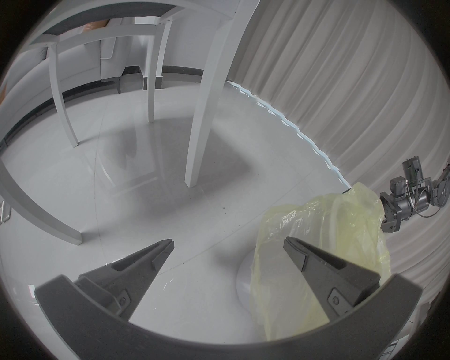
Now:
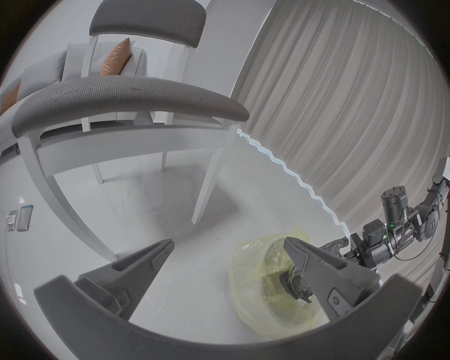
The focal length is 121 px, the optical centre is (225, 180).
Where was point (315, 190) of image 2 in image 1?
[332, 160]
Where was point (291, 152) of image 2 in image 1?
[307, 115]
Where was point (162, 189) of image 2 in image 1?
[147, 144]
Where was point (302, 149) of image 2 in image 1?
[319, 111]
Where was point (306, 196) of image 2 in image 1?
[323, 165]
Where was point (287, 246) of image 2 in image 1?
on the gripper
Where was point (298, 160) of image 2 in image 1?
[313, 124]
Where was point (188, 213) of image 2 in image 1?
[181, 172]
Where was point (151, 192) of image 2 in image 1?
[133, 148]
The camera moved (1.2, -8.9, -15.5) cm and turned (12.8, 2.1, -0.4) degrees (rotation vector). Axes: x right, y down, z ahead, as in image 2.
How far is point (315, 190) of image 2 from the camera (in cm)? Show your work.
Same point in image 1: (332, 160)
Lens distortion: too large to triangulate
Estimated depth ≈ 111.0 cm
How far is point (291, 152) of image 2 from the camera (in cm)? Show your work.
Same point in image 1: (307, 115)
Lens distortion: too large to triangulate
Estimated depth ≈ 129.1 cm
